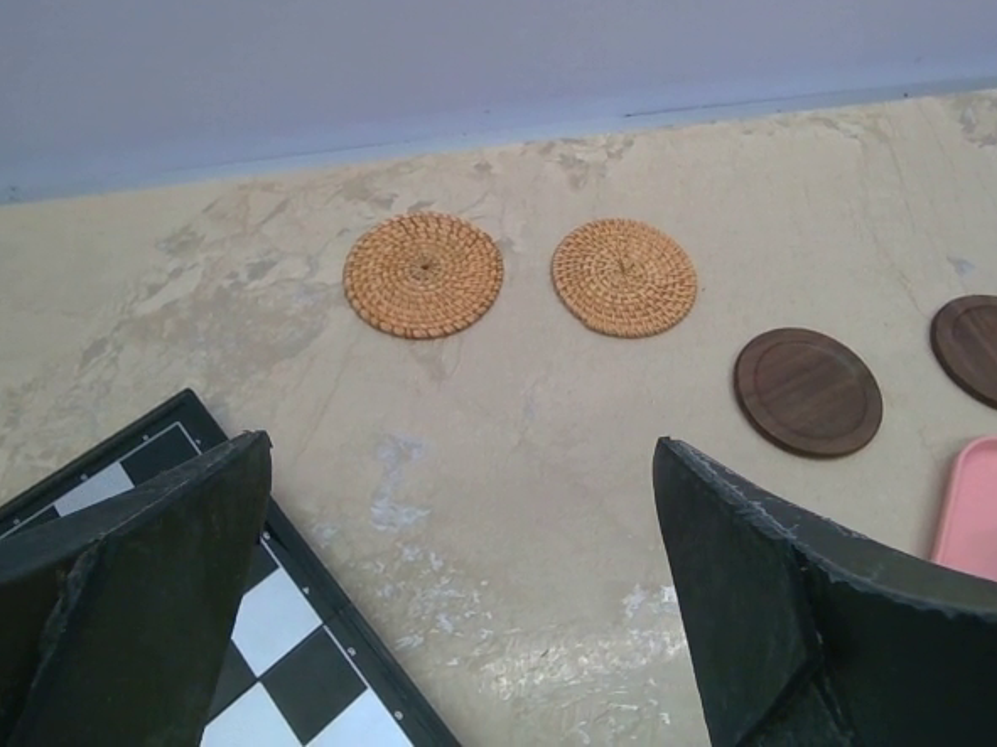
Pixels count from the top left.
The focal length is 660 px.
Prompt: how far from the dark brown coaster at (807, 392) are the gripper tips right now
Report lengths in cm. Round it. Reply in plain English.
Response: 32cm away.

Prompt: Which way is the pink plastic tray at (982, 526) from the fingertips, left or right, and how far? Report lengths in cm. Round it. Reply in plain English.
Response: Approximately 28cm to the right.

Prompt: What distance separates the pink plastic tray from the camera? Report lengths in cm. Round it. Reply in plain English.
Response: 36cm.

